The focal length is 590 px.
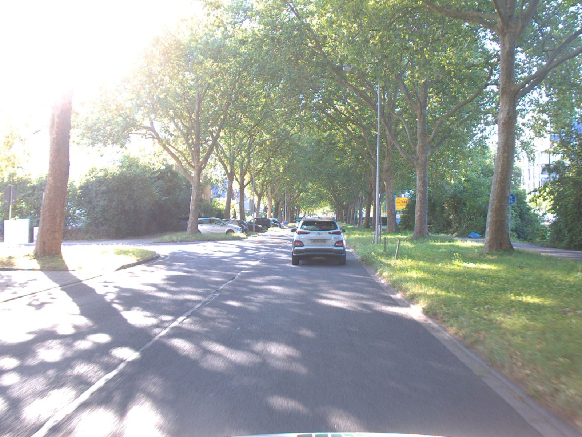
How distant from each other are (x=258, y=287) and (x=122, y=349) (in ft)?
19.5

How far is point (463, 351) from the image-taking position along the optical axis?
6821mm

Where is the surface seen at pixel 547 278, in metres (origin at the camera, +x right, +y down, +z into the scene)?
(5.57, 1.23, 12.52)

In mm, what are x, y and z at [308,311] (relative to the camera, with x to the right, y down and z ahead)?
(279, 1424, 9430)

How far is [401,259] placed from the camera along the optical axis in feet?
59.9

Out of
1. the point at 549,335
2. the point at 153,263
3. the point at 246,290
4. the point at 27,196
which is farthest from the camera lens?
the point at 27,196

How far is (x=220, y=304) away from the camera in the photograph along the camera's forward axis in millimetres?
10264

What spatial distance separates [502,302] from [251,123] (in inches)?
2268

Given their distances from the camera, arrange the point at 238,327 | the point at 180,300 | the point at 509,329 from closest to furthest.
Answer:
the point at 509,329
the point at 238,327
the point at 180,300

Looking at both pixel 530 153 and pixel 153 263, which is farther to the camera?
pixel 530 153

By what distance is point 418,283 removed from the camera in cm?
1201

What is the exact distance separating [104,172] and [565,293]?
38.0 meters

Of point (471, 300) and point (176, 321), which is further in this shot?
point (471, 300)

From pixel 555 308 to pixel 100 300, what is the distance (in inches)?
307

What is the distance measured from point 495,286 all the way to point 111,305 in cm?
721

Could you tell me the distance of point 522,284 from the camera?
11240 millimetres

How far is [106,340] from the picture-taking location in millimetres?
7389

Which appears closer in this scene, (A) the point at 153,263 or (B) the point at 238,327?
(B) the point at 238,327

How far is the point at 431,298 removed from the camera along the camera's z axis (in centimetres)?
1004

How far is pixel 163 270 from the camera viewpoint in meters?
17.5

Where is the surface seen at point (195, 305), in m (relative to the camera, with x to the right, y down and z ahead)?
(-1.66, 1.43, 10.27)

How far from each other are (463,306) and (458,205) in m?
39.7

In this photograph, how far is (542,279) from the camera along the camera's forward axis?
38.6 ft
